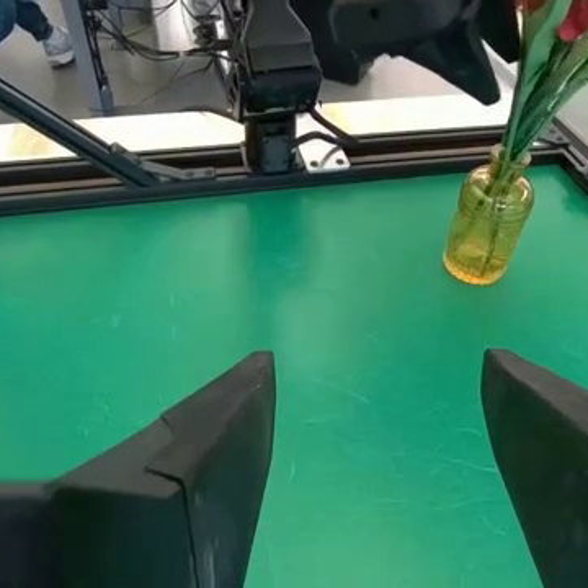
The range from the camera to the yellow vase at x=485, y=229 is 48.4 cm.
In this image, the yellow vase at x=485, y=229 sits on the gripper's right.
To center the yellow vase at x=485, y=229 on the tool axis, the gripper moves 13.8 cm to the right and 6.2 cm down.
